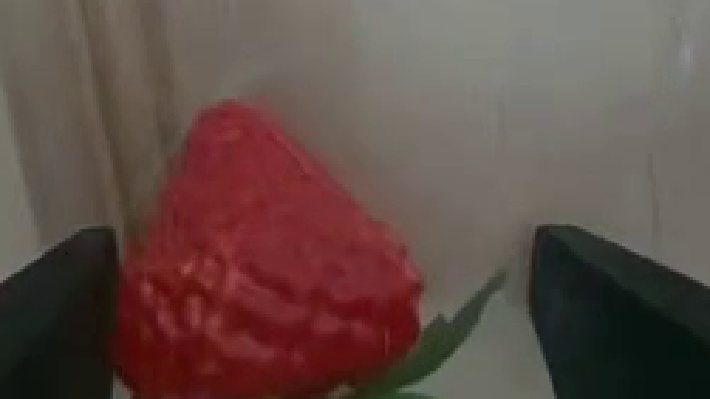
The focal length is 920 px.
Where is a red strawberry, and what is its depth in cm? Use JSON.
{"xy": [272, 281], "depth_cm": 9.4}
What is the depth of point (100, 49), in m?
0.116
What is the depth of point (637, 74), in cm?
11.5
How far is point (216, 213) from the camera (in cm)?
9.9
